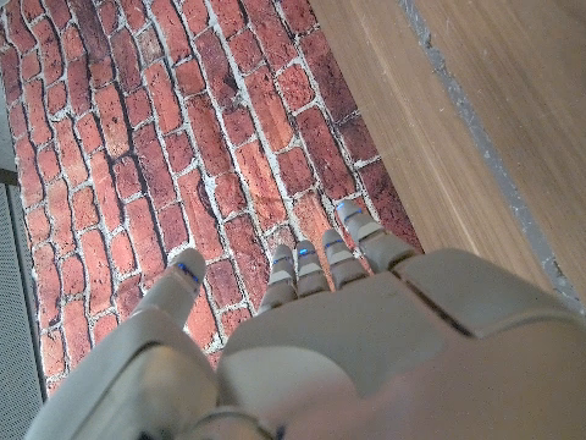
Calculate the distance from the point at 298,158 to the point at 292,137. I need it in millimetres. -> 44
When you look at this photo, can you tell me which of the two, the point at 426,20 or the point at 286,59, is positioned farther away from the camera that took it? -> point at 286,59
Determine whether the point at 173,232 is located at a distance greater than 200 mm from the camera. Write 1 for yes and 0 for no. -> 1
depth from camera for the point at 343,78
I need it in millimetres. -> 557
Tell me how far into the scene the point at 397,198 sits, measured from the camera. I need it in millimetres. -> 506
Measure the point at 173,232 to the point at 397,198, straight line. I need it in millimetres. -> 445
